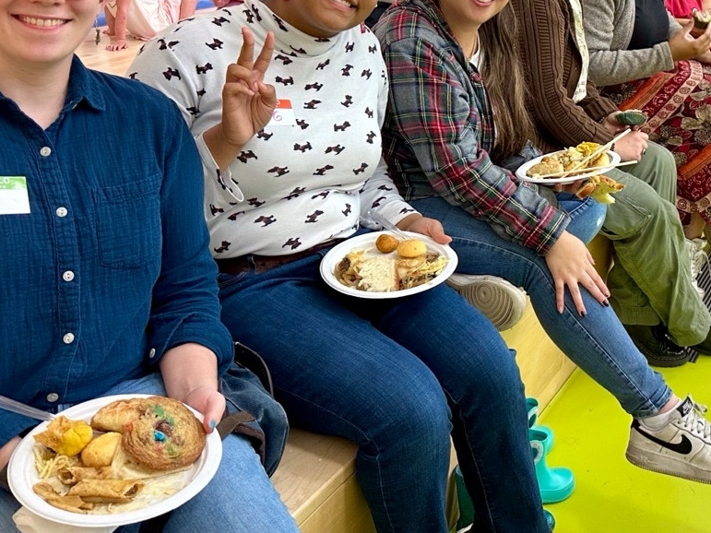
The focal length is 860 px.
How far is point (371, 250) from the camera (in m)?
1.764
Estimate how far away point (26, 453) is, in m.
1.104
